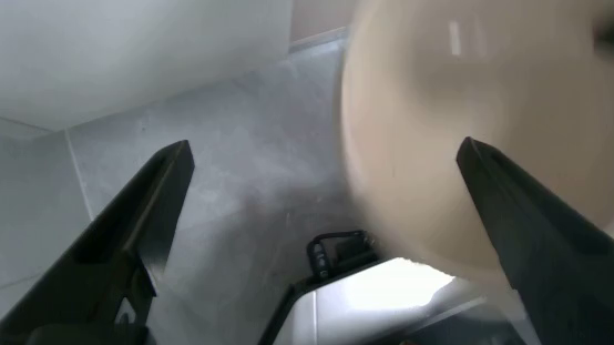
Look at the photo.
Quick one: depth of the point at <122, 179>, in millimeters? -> 659 mm
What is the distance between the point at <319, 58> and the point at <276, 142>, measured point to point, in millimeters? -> 194 mm
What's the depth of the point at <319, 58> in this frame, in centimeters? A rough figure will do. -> 73 cm
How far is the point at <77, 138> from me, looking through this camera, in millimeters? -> 655 mm
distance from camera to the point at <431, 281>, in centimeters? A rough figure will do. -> 47 cm
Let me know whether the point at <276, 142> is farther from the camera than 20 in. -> yes
